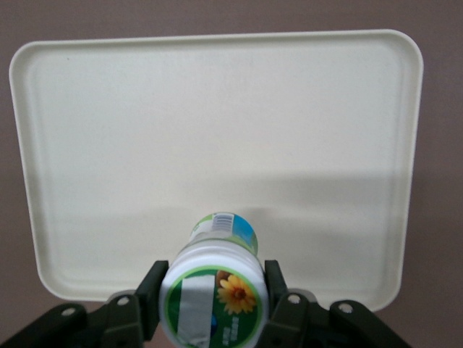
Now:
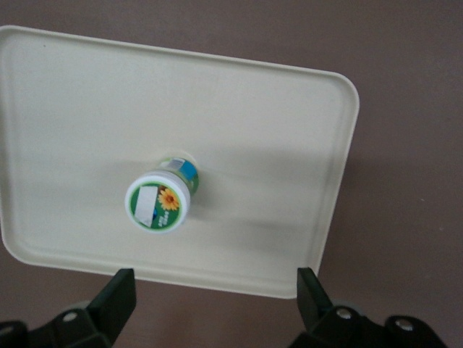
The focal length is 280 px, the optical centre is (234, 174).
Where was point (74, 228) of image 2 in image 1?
[112, 253]
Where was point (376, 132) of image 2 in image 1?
[447, 91]
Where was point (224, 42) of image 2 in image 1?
[254, 19]
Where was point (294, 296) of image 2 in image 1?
[377, 307]
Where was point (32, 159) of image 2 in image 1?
[63, 180]
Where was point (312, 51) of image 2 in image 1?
[355, 11]
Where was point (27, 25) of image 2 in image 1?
[50, 40]
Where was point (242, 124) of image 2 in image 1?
[286, 106]
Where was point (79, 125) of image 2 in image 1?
[108, 135]
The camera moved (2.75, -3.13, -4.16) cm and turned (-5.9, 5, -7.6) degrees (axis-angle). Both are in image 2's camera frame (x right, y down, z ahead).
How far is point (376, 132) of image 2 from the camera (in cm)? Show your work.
Match in image 1: (447, 91)
Lens distortion: small
Without the rotation = (447, 91) rotated by (5.9, -5, 7.6) degrees = (427, 92)
Shift in x = 427 − 376 = 51 px
Pixels from centre = 427 − 234 = 193 px
Depth = (focal length × move right − pixels from centre × move ahead) ÷ shift = (280 × 2.75 − 193 × (-4.16)) ÷ 51 = (770 − (-802.88)) ÷ 51 = 1572.88 ÷ 51 = 30.8 cm
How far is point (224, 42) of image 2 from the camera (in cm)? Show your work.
Match in image 1: (254, 19)
Lens distortion: small
Without the rotation = (254, 19) rotated by (5.9, -5, 7.6) degrees = (254, -17)
Shift in y = -17 − 42 = -59 px
Pixels from centre = -17 − 174 = -191 px
Depth = (focal length × move down − pixels from centre × move ahead) ÷ shift = (280 × (-3.13) − (-191) × (-4.16)) ÷ (-59) = (-876.4 − 794.56) ÷ (-59) = -1670.96 ÷ (-59) = 28.3 cm
